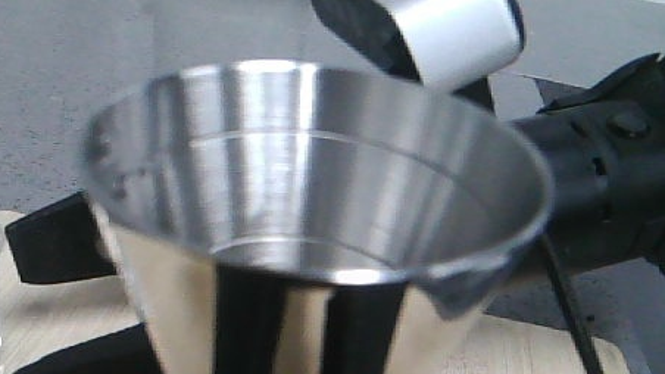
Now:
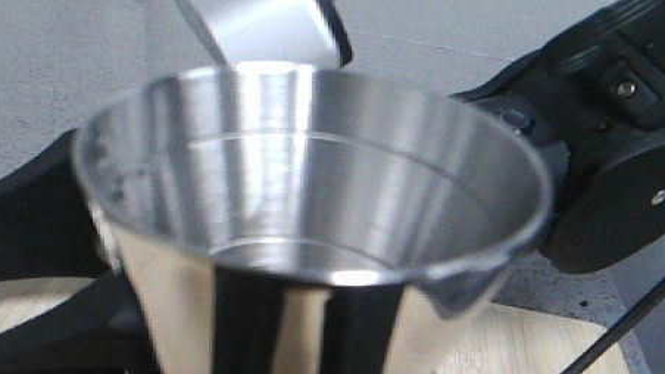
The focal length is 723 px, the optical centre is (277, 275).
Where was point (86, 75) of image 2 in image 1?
[95, 86]
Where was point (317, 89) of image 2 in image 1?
moved
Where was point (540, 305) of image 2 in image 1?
[546, 319]
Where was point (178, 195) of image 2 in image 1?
moved
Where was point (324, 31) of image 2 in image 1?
moved
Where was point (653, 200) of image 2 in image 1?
moved
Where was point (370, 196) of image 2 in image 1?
moved
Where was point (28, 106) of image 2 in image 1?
[38, 116]
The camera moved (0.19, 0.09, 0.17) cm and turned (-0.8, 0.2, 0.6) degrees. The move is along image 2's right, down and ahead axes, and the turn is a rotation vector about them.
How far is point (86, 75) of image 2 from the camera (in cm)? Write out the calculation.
In image 1: (95, 86)
Lens distortion: small
Corrected for the turn = (95, 86) rotated by (0.8, -0.2, -0.6) degrees = (90, 77)
Shift in x = 90 - 86 = 4 px, too small to triangulate
Depth ≈ 50.4 cm
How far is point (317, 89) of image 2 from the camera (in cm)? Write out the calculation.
In image 1: it moved, so can't triangulate
Depth ≈ 11.1 cm
